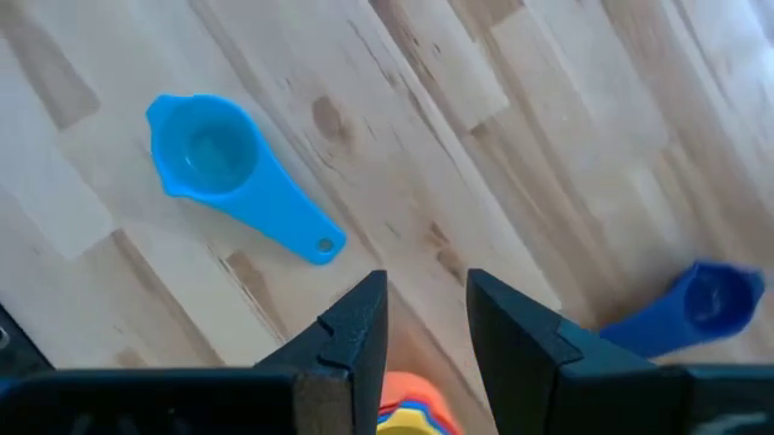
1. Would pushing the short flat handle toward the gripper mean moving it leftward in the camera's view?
no
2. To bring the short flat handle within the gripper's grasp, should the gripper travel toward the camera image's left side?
yes
